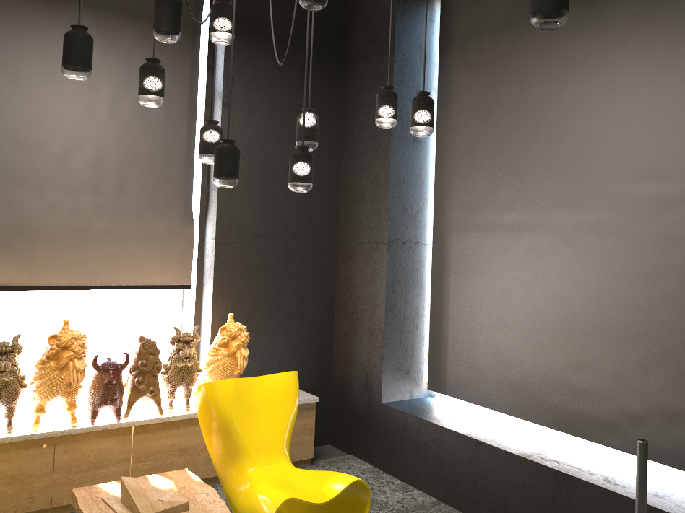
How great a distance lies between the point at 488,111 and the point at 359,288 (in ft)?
5.63

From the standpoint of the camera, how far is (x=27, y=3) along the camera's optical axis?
4.22m

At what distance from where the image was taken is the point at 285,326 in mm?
5200

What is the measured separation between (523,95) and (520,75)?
0.49 ft

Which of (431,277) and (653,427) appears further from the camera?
(431,277)

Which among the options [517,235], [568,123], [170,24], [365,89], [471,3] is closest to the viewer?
[170,24]

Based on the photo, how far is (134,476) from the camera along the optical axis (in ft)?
13.7

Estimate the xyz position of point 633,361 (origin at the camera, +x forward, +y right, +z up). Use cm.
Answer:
(368, 166, -60)

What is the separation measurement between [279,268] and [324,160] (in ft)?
3.23

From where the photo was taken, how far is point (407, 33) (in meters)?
4.91

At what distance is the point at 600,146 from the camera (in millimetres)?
3847

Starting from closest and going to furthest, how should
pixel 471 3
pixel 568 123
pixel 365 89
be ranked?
1. pixel 568 123
2. pixel 471 3
3. pixel 365 89

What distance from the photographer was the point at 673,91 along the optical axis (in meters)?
3.46

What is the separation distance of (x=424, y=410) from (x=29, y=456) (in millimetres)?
2592

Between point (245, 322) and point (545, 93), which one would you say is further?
point (245, 322)

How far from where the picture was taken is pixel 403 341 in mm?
5013

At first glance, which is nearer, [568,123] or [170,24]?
[170,24]

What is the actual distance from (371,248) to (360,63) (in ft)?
5.08

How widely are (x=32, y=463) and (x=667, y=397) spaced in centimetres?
362

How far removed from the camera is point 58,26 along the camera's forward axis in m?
4.34

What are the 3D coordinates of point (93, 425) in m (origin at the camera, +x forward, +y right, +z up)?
(4.01, -1.52, -1.03)

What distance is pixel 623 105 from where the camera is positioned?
3713 millimetres

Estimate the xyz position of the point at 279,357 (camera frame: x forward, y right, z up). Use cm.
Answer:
(518, -50, -80)
